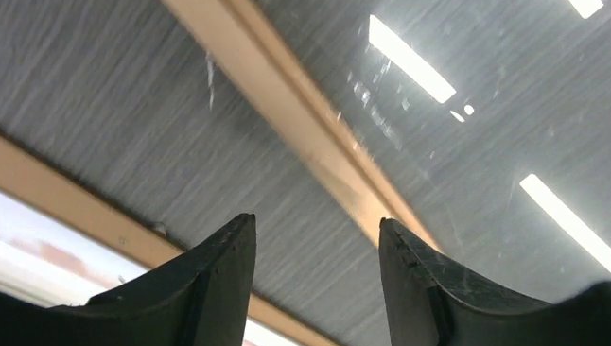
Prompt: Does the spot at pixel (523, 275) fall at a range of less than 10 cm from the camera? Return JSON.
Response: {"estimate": false}

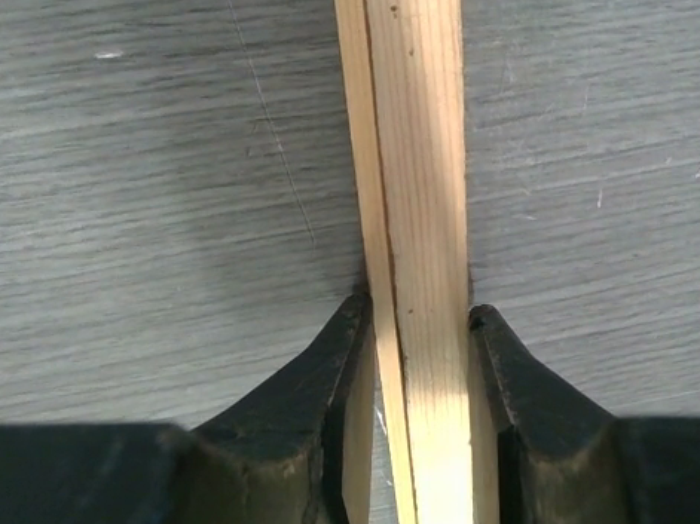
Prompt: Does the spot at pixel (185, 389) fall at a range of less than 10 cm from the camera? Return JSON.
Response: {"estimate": false}

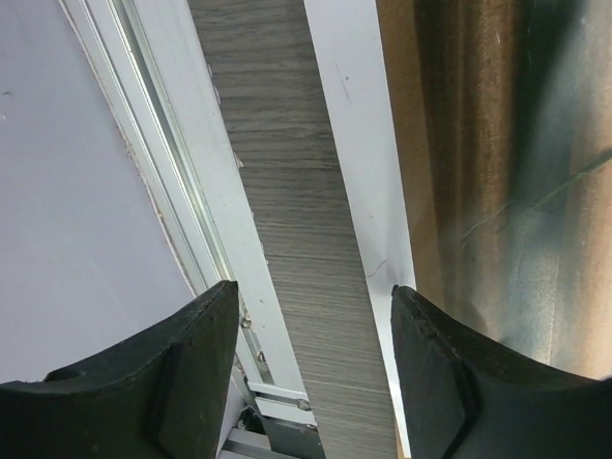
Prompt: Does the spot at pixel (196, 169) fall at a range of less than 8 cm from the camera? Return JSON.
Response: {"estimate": false}

